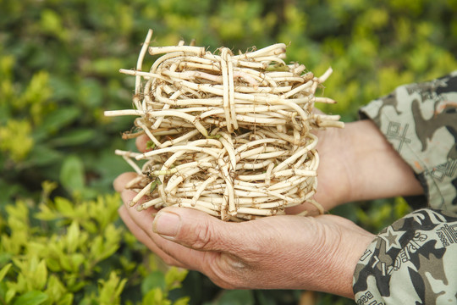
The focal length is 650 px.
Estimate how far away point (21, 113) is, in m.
0.656
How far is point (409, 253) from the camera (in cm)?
43.8
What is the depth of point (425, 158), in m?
0.521
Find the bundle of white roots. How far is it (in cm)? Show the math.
Pixel: (225, 130)
Opposite edges: (105, 113), (342, 125)
Size in pixels = √((342 - 105)² + (125 - 113)²) = 237 px
Physical size ≈ 16.0 cm
Depth = focal length · physical size / size in pixels = 650 · 16.0 / 237 = 43.9 cm
